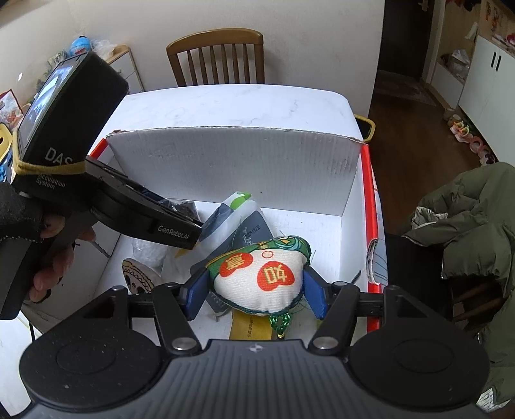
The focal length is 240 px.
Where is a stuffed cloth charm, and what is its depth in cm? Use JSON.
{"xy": [258, 278], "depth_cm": 12.5}
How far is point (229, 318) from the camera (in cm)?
21.1
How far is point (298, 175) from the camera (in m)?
0.230
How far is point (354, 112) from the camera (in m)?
1.168
